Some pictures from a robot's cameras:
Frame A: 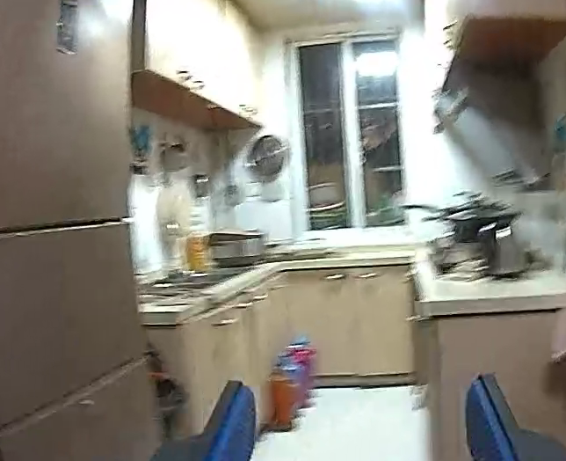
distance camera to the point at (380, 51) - 3.51 m.
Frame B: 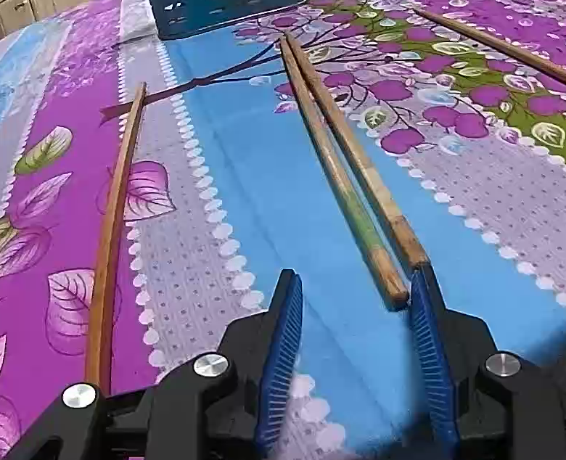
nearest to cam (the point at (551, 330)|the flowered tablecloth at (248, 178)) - The point at (551, 330).
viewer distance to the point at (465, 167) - 0.17 m.
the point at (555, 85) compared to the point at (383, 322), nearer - The point at (383, 322).
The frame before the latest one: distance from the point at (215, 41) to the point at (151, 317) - 1.57 m.
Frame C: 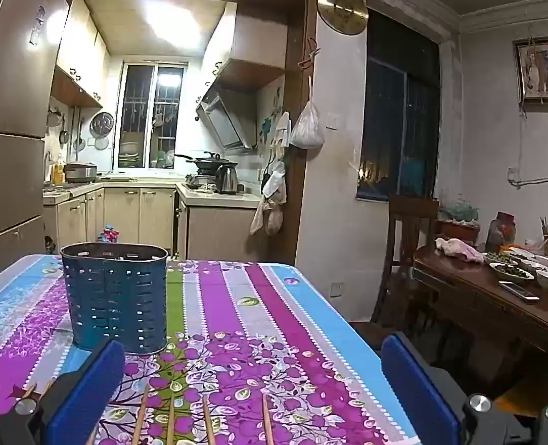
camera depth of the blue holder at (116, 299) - 0.35 m.
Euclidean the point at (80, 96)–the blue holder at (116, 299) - 2.92 m.
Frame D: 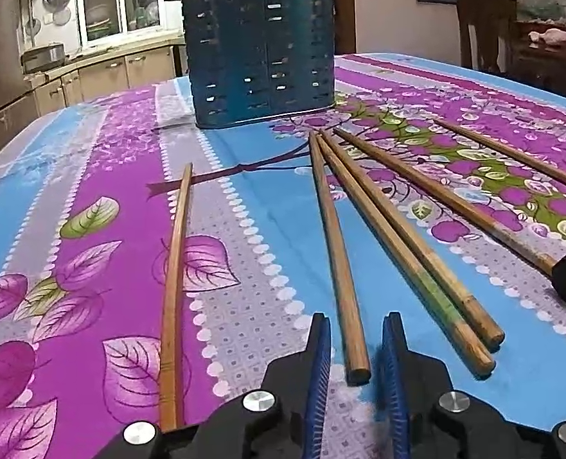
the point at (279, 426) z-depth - 0.08 m.
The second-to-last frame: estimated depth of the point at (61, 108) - 2.45 m.
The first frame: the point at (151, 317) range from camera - 1.78 m.
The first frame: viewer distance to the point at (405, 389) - 2.95 m.
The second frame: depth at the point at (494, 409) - 0.07 m.
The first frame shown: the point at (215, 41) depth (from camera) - 2.70 m.
